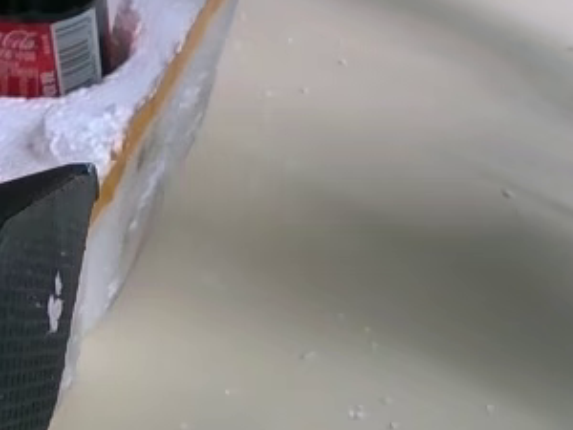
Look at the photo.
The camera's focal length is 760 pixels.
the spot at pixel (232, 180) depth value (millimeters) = 334
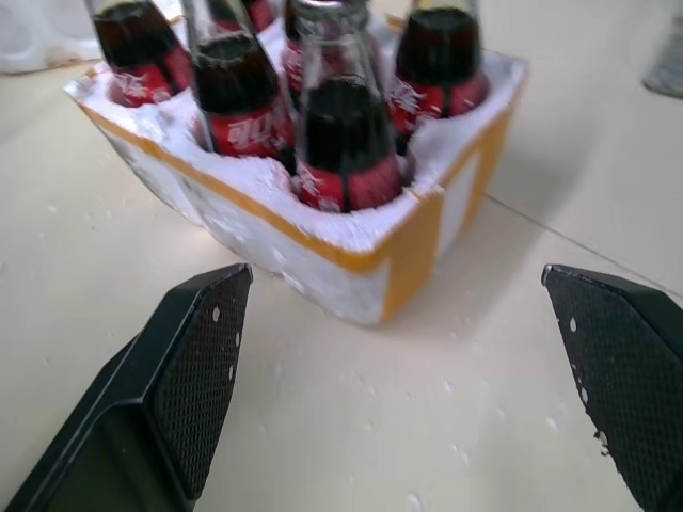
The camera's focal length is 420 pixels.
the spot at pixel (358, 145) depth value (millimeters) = 183
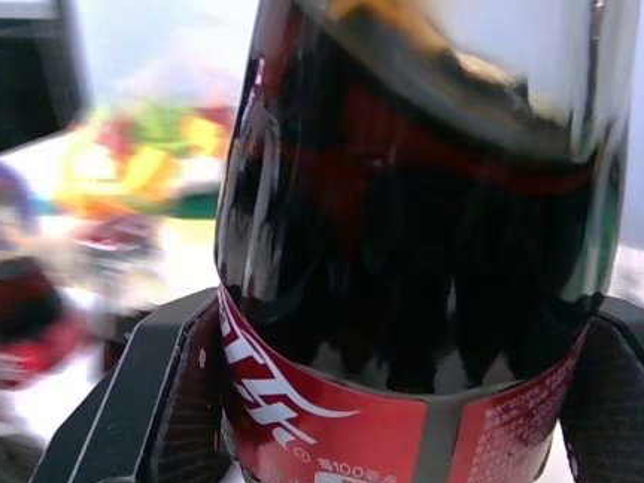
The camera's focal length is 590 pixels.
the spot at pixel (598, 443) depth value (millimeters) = 75
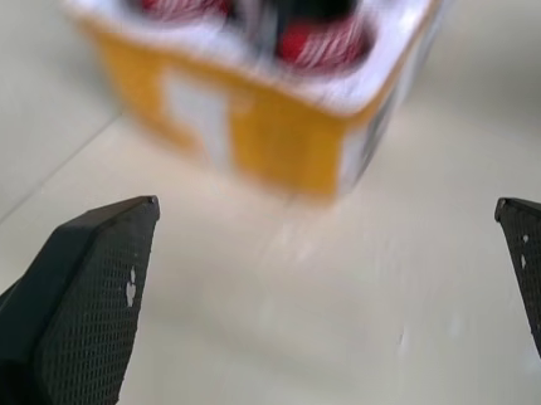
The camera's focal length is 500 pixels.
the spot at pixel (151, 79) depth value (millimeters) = 257
